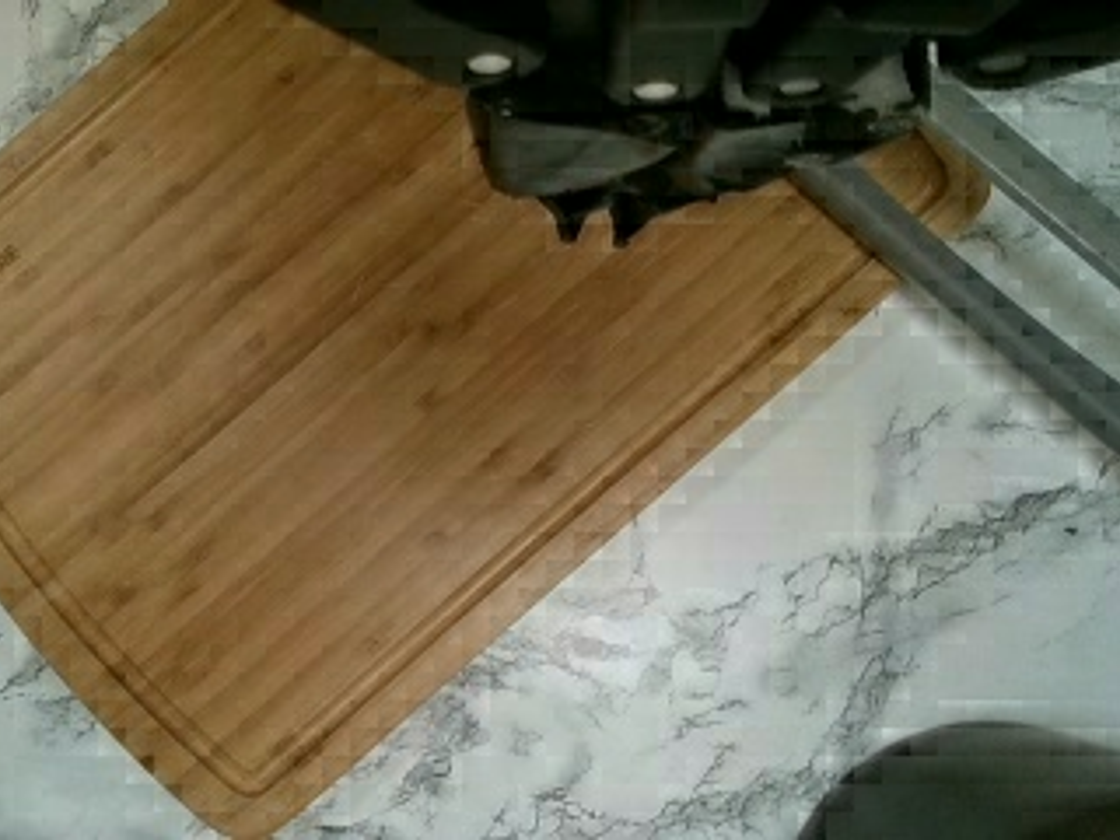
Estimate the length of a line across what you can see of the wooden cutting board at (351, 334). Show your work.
Physical span ≈ 30.1 cm
Endpoints: (109, 59), (562, 574)
Span in pixels = sqrt((562 - 109)^2 + (574 - 59)^2) = 686 px
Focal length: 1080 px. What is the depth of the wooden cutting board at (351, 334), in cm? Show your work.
Distance = focal length * physical span / span in pixels = 1080 * 30.1 / 686 = 47.4 cm
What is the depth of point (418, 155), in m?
0.453
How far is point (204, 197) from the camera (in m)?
0.464
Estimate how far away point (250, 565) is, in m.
0.438
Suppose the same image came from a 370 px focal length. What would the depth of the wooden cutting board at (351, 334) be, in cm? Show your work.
Distance = focal length * physical span / span in pixels = 370 * 30.1 / 686 = 16.2 cm
